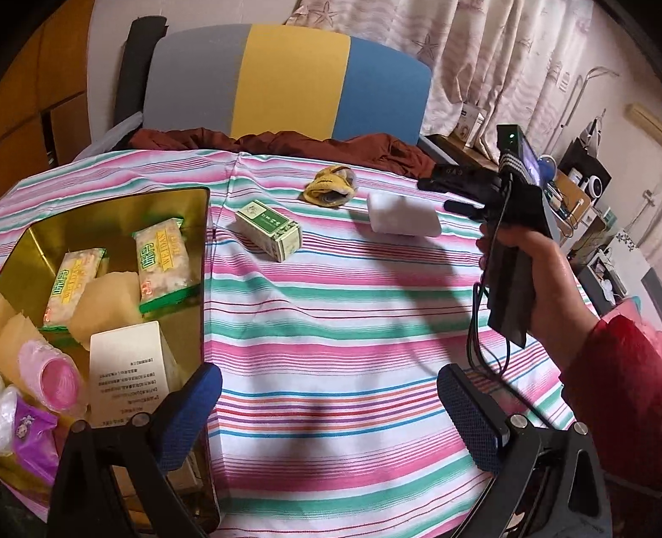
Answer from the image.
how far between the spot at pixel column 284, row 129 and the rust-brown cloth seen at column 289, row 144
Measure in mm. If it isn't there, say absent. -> Roughly 488 millimetres.
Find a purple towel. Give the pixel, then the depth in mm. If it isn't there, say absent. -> absent
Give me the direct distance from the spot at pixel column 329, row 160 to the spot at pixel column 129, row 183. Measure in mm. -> Straight line: 371 millimetres.
